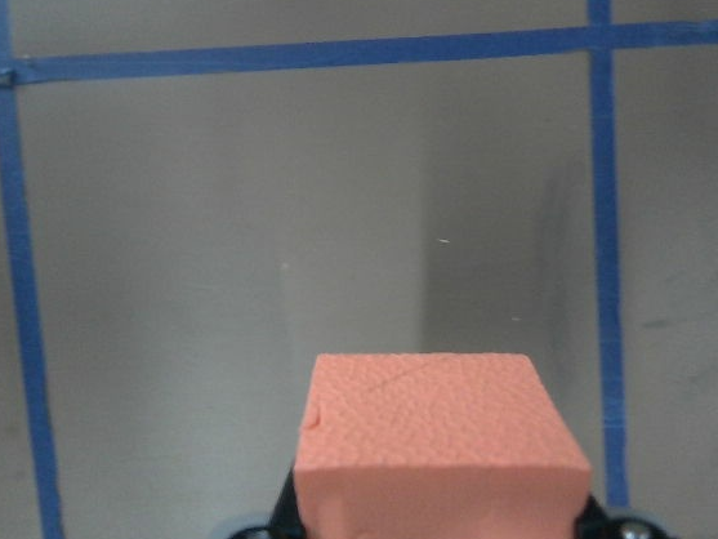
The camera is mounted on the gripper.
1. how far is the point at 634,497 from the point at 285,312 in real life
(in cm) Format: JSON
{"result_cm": 17.0}
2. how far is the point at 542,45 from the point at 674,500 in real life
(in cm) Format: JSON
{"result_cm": 20.1}
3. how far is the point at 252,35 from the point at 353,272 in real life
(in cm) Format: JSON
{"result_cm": 10.3}
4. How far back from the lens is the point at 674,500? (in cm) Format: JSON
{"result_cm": 25.5}
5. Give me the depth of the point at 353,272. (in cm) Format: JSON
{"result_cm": 24.7}
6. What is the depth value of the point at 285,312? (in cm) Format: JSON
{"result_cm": 25.0}
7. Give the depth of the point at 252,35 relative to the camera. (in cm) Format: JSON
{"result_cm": 23.9}
